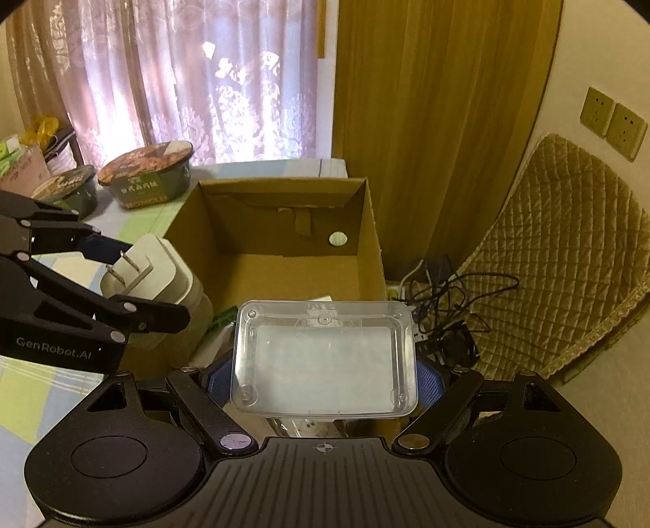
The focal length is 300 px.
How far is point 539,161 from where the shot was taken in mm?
491

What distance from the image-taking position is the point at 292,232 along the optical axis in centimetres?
39.9

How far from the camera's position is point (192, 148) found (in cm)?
49.7

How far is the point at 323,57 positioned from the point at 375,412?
3.059 feet

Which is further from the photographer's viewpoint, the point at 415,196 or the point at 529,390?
the point at 415,196

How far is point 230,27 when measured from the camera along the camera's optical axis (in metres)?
0.932

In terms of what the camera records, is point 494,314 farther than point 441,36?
Yes

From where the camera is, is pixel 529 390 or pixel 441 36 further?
pixel 441 36

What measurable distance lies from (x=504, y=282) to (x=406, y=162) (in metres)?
0.366

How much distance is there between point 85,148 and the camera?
120.3 centimetres

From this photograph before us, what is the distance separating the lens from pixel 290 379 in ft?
0.409

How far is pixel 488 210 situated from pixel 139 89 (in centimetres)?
155.2

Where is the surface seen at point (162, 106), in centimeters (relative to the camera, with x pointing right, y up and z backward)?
(-79.2, 86.3, -116.0)

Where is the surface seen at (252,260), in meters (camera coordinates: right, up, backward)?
(-0.102, 0.030, -0.427)

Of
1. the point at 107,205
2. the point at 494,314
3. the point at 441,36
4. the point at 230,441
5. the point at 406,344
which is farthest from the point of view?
the point at 494,314

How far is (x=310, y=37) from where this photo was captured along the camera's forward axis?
998 mm

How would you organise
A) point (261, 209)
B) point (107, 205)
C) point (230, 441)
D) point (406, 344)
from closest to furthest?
point (230, 441)
point (406, 344)
point (261, 209)
point (107, 205)

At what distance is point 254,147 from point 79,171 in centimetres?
107.5

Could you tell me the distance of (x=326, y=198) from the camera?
0.354 m

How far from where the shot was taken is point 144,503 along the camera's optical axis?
0.116 ft

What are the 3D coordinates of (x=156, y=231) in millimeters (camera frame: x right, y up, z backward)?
(-295, 89, -473)

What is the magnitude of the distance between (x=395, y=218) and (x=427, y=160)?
0.185 metres

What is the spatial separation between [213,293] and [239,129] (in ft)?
4.172
